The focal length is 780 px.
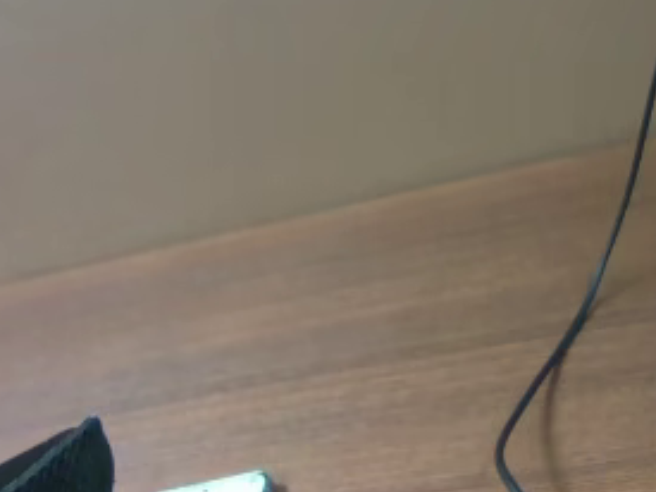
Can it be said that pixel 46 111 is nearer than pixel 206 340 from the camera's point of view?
No

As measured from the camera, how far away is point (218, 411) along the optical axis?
477mm

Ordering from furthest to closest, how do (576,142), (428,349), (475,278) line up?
(576,142)
(475,278)
(428,349)

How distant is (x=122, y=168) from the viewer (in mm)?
709

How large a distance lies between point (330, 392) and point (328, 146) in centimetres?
26.2

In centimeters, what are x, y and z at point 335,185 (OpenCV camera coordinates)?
(0.8, -5.2, 67.0)

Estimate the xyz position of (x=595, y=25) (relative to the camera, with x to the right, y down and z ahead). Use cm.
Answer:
(19.9, -16.5, 54.7)

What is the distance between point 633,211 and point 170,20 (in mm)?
383

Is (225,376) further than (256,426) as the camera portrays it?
Yes

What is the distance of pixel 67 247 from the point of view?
766 mm

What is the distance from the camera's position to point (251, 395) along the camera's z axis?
0.478m

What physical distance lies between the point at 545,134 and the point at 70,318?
40.6 cm

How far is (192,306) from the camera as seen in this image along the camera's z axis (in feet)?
2.004

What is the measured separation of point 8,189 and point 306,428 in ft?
1.447

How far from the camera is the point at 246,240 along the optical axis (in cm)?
68.4

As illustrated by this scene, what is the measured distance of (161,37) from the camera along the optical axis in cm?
63.6

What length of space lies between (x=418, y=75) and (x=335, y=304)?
7.74 inches

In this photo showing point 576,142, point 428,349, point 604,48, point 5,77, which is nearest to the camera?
point 428,349

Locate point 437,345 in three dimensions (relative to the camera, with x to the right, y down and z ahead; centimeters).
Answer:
(6.4, 5.7, 44.6)

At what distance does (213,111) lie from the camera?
2.165 feet

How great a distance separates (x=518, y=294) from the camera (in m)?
0.456

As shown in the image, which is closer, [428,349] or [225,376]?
[428,349]

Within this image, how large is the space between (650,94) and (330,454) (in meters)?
0.363
